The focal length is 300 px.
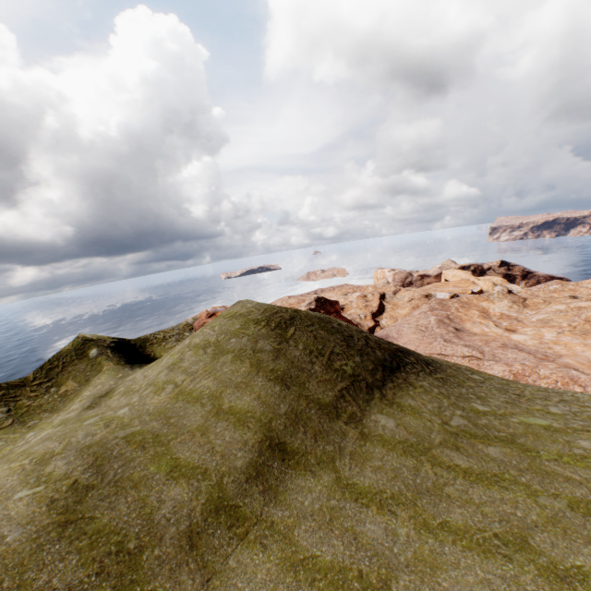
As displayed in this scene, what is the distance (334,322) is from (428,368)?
7.46 metres

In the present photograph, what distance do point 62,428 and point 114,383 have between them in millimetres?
9030

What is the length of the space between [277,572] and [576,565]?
7.75 metres

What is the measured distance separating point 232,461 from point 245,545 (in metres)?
2.87

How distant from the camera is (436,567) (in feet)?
25.9

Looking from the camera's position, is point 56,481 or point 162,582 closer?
point 162,582

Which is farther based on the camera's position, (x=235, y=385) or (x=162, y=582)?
(x=235, y=385)

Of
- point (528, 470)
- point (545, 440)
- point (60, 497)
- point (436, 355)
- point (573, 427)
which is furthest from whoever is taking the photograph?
point (436, 355)

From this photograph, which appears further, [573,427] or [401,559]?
[573,427]

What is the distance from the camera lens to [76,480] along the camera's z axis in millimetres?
10250

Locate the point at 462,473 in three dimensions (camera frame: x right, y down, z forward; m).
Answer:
(6.37, 6.80, 11.30)

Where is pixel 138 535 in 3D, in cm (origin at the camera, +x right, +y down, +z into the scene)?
(-468, 713, 879)

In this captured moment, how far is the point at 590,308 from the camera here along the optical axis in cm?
3959

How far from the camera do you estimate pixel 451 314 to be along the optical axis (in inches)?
1742

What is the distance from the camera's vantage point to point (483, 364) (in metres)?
28.8

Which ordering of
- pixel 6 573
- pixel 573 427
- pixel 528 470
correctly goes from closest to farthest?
pixel 6 573 → pixel 528 470 → pixel 573 427

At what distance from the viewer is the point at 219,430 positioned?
42.0ft

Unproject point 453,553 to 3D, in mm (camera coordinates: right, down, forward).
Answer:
(4405, 7179, 8219)

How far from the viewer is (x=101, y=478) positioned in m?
10.4

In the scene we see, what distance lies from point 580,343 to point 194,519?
37983 mm

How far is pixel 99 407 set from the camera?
18.8m

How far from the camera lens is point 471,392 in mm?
19531

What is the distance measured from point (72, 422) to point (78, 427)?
2769mm
